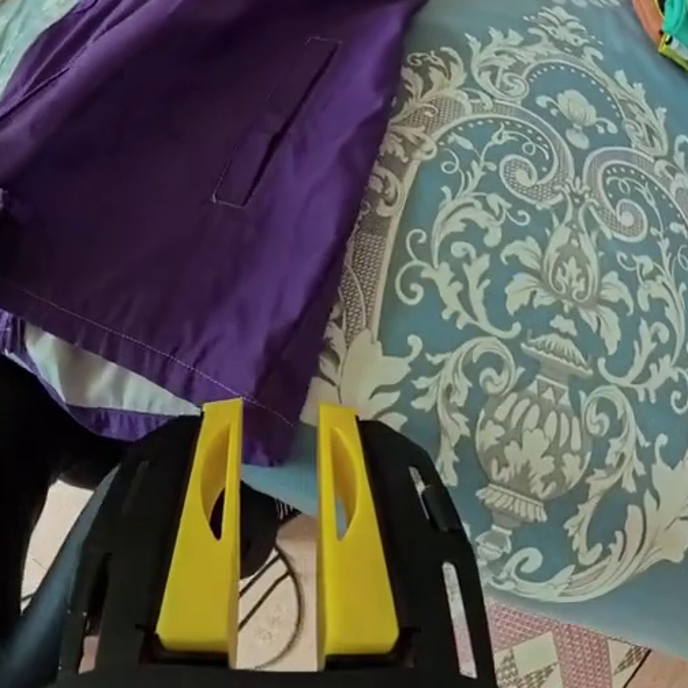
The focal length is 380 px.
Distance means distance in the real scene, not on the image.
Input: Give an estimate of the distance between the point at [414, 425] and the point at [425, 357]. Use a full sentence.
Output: distance from the point at [414, 425] to the point at [425, 357] is roughly 3.6 centimetres
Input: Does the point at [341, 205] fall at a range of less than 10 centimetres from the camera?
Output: nope
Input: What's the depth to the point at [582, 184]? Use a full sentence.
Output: In camera coordinates, the point at [582, 184] has a depth of 21.1 centimetres.
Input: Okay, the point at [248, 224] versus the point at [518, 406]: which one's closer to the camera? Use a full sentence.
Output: Of the point at [248, 224] and the point at [518, 406], the shallower in depth is the point at [518, 406].
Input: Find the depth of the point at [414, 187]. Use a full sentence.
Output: As far as I can tell, the point at [414, 187] is 22.4 centimetres from the camera.
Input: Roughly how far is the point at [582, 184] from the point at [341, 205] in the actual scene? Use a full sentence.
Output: A straight line from the point at [582, 184] to the point at [341, 205] would be 15.2 centimetres long.
